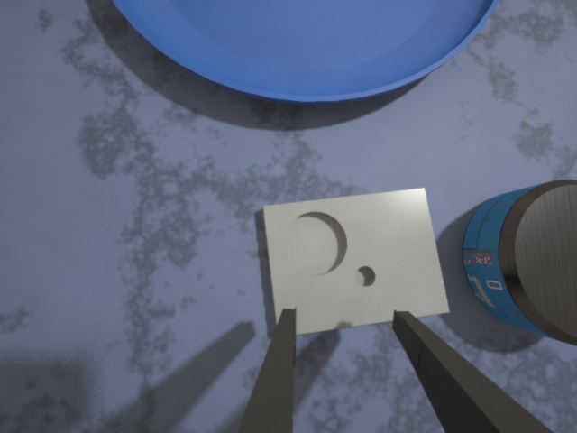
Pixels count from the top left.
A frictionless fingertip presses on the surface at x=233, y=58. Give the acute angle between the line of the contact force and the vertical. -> roughly 13 deg
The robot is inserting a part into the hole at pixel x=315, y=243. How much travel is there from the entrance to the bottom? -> roughly 0.6cm
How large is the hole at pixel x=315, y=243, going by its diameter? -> roughly 3.7cm
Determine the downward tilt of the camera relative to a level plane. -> roughly 82 deg
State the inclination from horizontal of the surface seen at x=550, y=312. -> roughly 0 deg
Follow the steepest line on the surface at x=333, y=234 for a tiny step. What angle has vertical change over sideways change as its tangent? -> roughly 0 deg
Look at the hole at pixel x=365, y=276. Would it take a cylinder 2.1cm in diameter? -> nope
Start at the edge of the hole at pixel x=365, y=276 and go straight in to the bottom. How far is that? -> roughly 0.7cm
